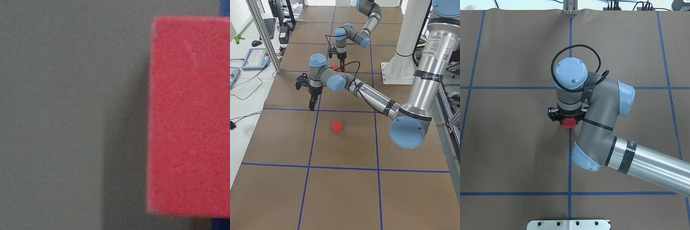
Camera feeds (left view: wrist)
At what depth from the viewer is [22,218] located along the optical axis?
0.620 feet

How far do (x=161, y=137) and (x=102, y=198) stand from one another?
6.1cm

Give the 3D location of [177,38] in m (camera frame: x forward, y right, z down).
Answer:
(0.127, 0.016, -0.019)

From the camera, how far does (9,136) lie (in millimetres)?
187

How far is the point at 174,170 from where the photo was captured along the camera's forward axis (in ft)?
0.429

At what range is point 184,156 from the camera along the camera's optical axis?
13.0 cm

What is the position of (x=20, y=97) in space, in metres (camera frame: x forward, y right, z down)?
(0.185, -0.034, -0.007)

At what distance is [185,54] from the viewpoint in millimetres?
127

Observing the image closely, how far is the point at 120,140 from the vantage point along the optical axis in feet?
0.595

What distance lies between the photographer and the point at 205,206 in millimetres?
131

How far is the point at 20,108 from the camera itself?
18.5 centimetres

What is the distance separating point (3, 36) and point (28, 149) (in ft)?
0.136

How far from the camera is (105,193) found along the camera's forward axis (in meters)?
0.184

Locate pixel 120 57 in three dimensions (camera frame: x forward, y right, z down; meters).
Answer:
(0.179, 0.002, -0.020)

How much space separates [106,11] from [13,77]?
0.134 feet

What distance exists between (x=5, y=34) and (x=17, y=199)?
2.35 inches

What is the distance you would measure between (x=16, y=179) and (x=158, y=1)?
0.267 ft
